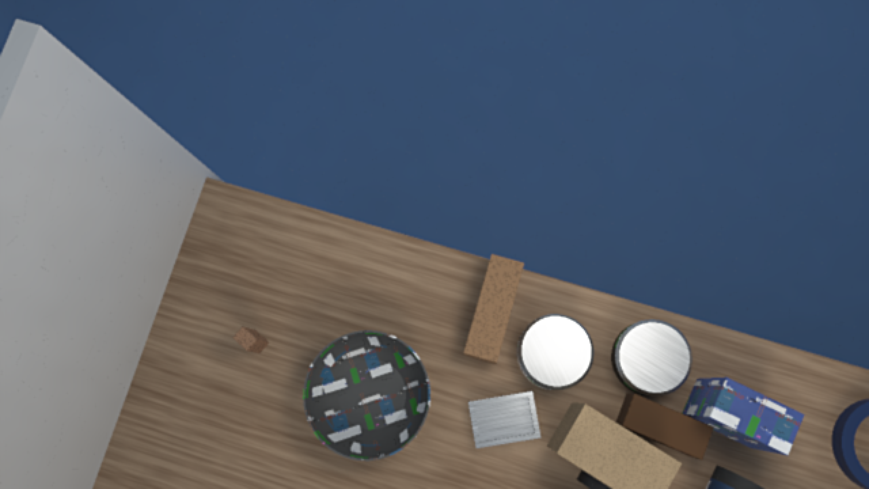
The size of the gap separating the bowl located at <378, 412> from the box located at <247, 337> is 6.7 cm.
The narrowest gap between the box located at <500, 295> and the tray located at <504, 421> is 3.7 cm.
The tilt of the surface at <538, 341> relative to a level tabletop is 0°.
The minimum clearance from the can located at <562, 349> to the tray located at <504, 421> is 0.8 cm.
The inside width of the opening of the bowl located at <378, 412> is 13.7 cm.
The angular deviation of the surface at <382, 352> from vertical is 48°.
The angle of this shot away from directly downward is 11°.
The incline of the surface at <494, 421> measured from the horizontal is 0°.
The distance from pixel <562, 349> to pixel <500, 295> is 9.3 cm.
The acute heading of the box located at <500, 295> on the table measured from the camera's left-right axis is 74°.
